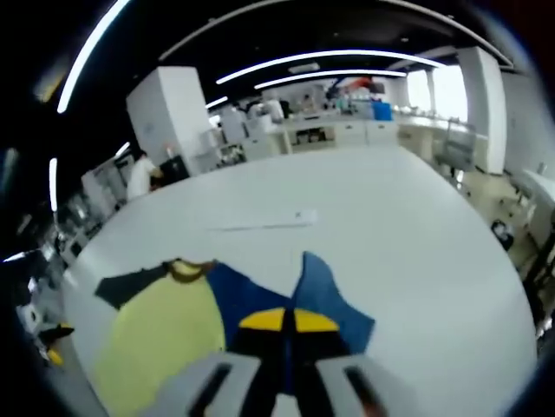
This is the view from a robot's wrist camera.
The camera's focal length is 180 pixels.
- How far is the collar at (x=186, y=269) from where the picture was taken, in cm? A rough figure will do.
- Maybe 35 cm.
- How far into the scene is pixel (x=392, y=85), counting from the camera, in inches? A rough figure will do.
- It's roughly 146 in from the lens.
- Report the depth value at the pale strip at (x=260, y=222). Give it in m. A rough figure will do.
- 0.44 m or so.
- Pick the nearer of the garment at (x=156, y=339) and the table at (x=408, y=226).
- The garment.
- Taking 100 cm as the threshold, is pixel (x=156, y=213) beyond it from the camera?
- no
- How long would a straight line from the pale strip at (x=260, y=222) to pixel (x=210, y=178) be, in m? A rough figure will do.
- Somewhere around 0.64 m.
